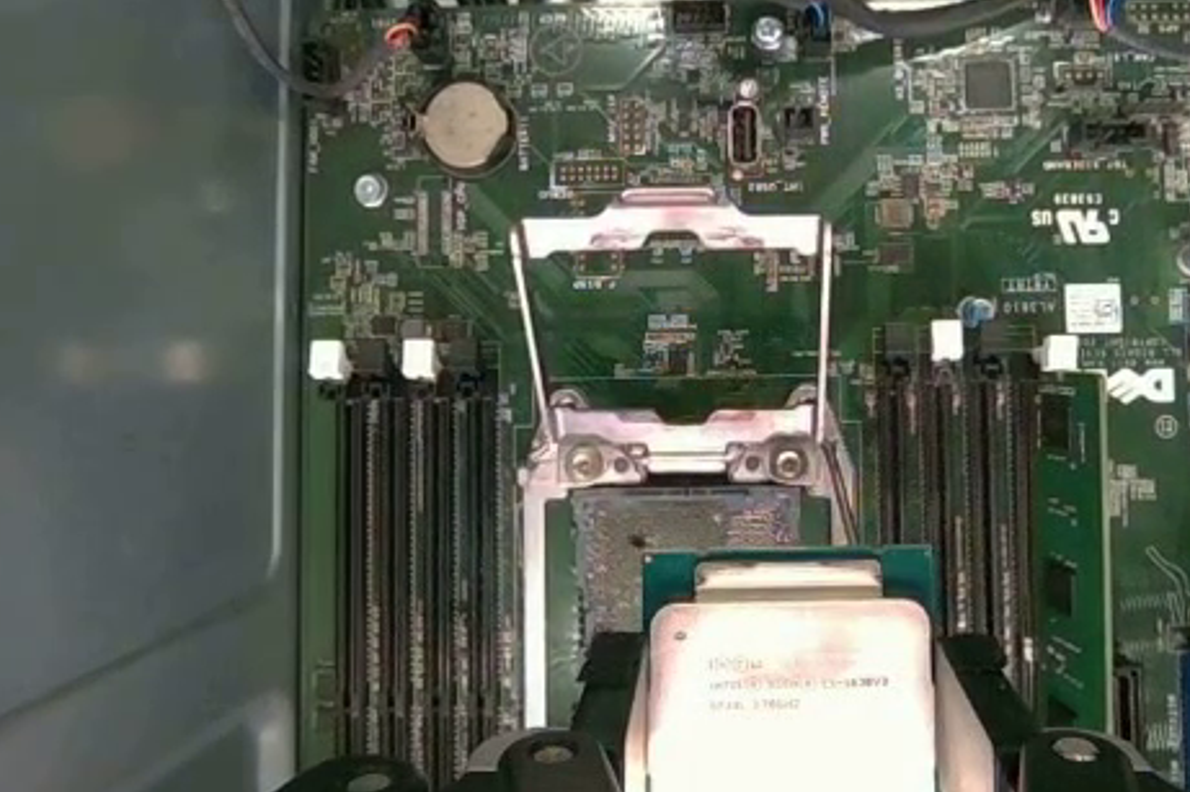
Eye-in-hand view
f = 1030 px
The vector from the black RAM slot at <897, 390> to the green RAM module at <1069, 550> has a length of 0.050 m.
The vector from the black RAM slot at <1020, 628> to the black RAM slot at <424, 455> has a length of 0.140 m.
